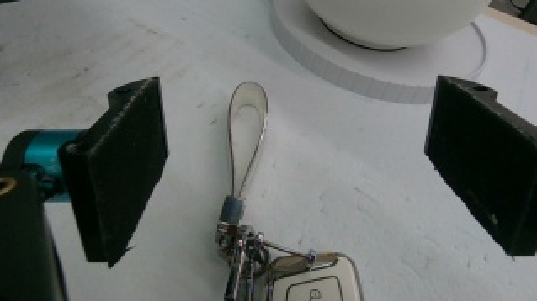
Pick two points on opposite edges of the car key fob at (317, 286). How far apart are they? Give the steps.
True span ≈ 3.3 cm
Edge pixels: (268, 286), (361, 286)
Span in the image = 361 - 268 = 93 px
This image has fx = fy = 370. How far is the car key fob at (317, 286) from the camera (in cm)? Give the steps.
Distance from the camera = focal length * true span / span in the image = 370 * 3.3 / 93 = 13.1 cm
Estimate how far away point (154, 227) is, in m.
0.15
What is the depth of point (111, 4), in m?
0.27
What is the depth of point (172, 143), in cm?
18.4
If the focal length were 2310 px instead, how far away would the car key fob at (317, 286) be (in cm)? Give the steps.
Distance from the camera = focal length * true span / span in the image = 2310 * 3.3 / 93 = 82.0 cm
